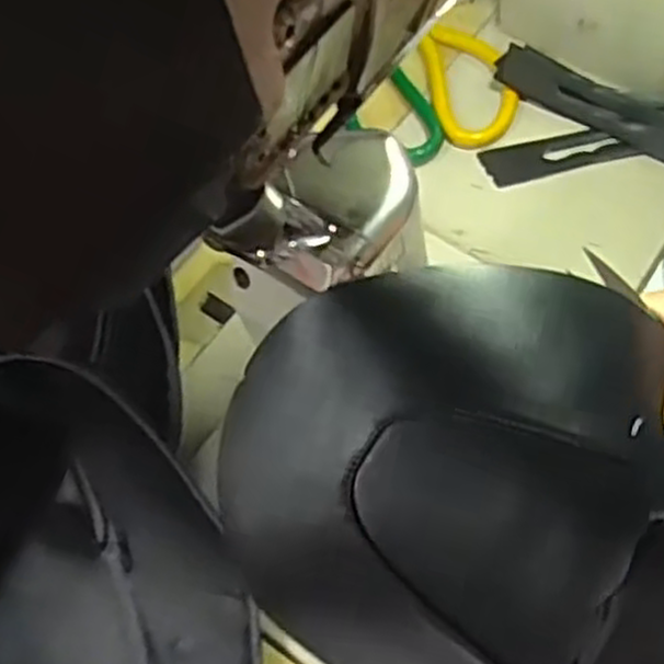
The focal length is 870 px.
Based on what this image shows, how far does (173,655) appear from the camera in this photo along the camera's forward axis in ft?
1.358

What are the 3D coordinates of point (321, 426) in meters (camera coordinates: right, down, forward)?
(-0.002, 0.030, 0.295)

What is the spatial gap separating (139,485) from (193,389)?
56 mm

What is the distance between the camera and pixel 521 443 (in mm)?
283

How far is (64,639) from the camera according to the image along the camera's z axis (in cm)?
42.7

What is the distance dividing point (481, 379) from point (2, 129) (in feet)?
0.625

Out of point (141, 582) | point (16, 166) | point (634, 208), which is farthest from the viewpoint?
point (634, 208)

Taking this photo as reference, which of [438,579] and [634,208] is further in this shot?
[634,208]

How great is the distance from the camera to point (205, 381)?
1.504ft

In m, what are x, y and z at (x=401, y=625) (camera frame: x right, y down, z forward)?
(0.025, 0.095, 0.301)

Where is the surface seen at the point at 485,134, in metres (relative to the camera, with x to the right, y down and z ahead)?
(0.091, -0.117, 0.499)

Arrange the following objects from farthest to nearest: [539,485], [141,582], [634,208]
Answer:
[634,208]
[141,582]
[539,485]

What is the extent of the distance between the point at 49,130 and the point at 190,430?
18.1 cm

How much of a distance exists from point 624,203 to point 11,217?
320 millimetres

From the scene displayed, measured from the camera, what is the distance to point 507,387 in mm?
284

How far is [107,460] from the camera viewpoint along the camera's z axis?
432mm

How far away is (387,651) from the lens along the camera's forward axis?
30.9 cm

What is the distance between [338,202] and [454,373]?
0.229 feet

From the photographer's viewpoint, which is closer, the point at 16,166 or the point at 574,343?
the point at 574,343

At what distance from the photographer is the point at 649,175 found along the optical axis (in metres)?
0.484

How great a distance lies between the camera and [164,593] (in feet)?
1.370

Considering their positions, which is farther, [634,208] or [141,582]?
[634,208]

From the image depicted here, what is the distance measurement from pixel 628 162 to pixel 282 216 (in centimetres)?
29.7
